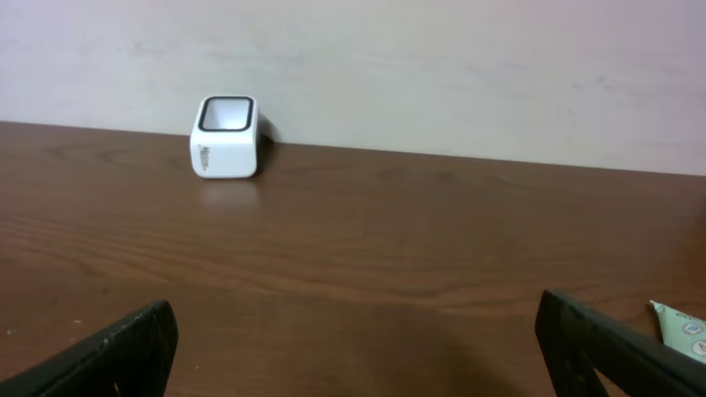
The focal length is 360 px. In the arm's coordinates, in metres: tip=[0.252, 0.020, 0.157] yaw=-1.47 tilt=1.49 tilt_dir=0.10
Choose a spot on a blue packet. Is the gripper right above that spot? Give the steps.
Blue packet: pixel (678, 324)
Spot straight below the gripper: below the image
Error right in the image ≈ 0.288 m
Error up in the image ≈ 0.150 m
Image right, in the arm's axes = (cos(yaw), sin(yaw)) = (cos(-1.47), sin(-1.47)) = (0.101, -0.995)
Image up, in the arm's axes = (-sin(yaw), cos(yaw)) = (0.995, 0.101)
Move = error right * image right + error up * image up = 0.288 * (0.101, -0.995) + 0.150 * (0.995, 0.101) = (0.178, -0.271) m
Target = tip + move = (0.252, 0.020) + (0.178, -0.271) = (0.430, -0.251) m
Distance to move = sqrt(0.178^2 + (-0.271)^2) = 0.324 m
Lined up (within 0.02 m)? 0.324 >= 0.02, so no
